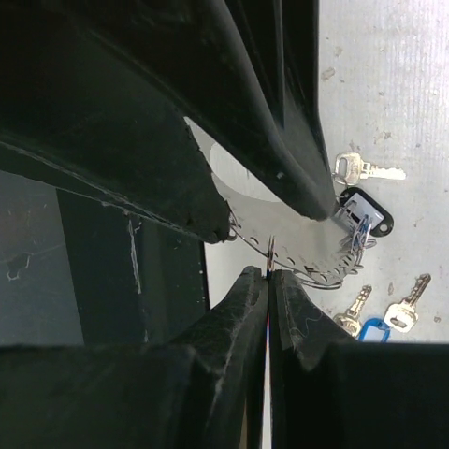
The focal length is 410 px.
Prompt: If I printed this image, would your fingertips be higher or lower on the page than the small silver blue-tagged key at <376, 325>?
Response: higher

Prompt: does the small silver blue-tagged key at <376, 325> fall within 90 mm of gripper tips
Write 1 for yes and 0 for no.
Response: 0

